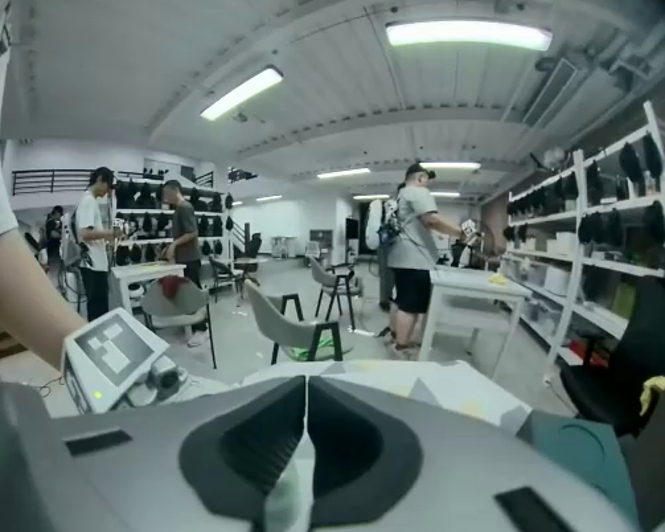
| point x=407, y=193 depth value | 4.9 ft |
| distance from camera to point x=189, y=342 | 5.0 ft |
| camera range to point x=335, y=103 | 7.9 ft |
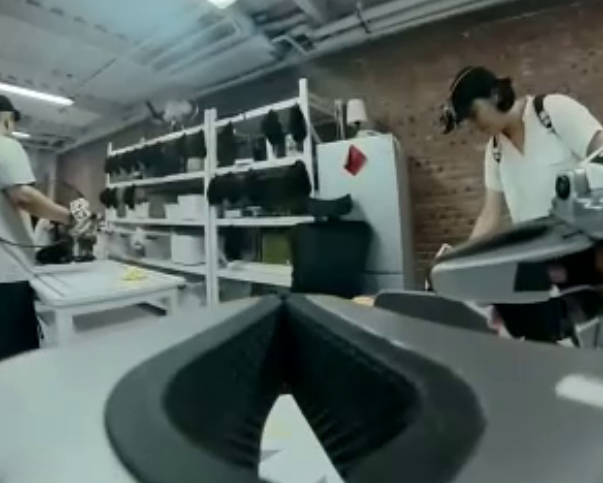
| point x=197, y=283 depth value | 9.2 ft |
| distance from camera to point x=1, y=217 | 3.3 ft |
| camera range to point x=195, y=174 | 8.8 ft |
